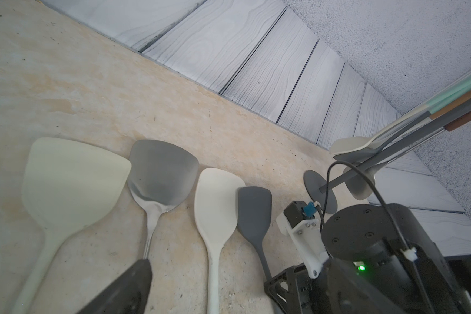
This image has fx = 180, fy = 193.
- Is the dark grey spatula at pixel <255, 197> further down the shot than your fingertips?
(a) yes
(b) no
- (b) no
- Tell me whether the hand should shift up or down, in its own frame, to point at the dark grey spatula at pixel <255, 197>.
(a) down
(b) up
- (a) down
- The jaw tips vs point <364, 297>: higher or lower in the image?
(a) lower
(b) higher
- (b) higher
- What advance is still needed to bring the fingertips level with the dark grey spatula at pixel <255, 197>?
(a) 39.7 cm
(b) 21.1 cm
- (b) 21.1 cm
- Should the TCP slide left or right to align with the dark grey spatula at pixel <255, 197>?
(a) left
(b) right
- (b) right
